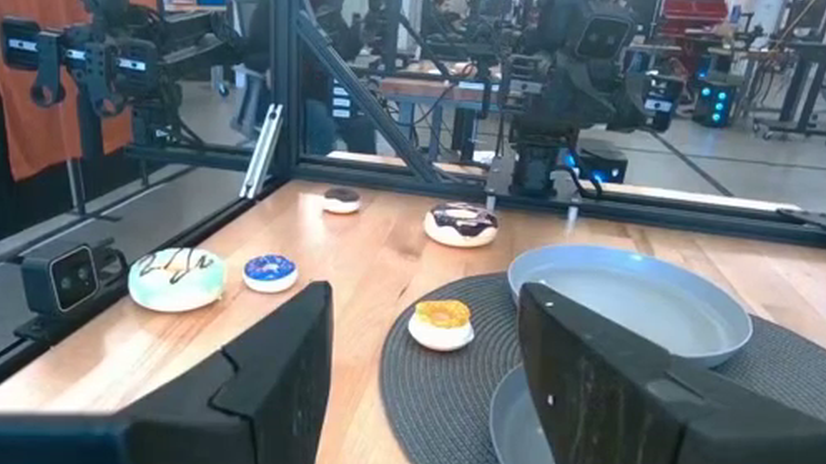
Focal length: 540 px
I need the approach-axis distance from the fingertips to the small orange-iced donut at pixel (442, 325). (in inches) ~10.4 in
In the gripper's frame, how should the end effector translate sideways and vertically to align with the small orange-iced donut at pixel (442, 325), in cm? right by 4.7 cm, then down by 15.7 cm
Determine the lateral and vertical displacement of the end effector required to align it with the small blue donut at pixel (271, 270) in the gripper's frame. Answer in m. left by 0.100 m, then down by 0.155 m
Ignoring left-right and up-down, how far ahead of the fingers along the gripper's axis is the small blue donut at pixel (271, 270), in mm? ~359 mm
